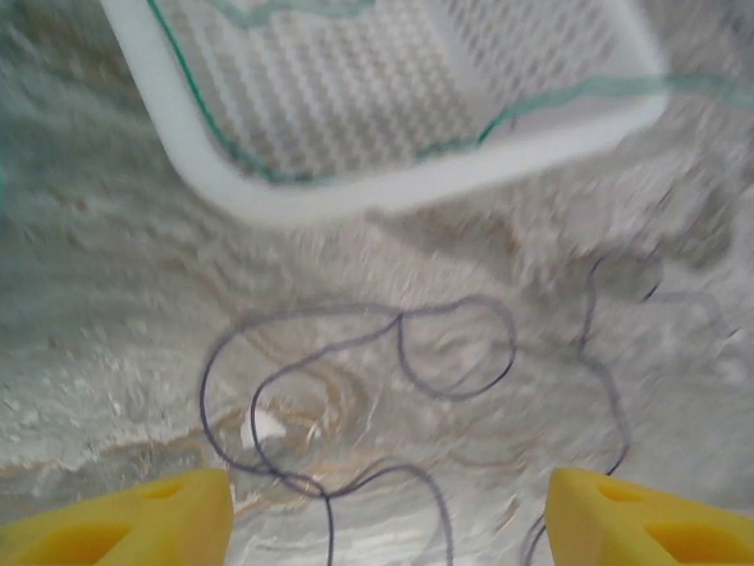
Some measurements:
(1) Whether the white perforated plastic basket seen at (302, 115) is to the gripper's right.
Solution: no
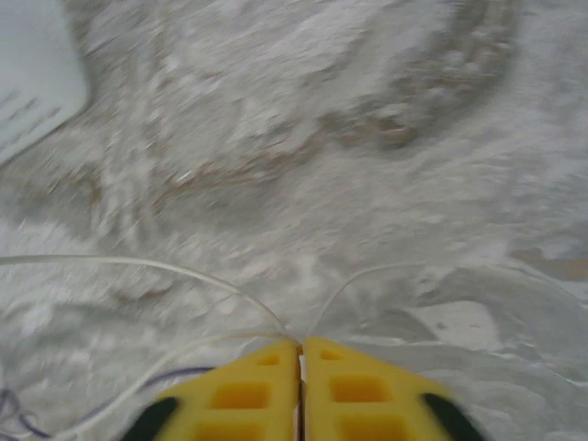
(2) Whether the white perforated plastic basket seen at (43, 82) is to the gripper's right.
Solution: no
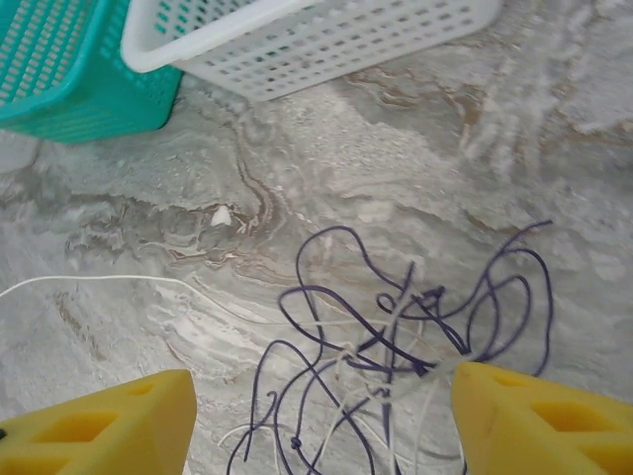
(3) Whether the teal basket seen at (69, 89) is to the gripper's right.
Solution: no
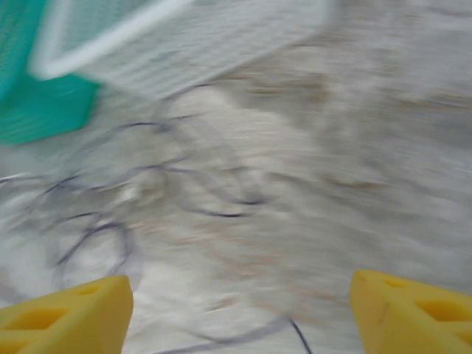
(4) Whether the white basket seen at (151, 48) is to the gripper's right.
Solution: no
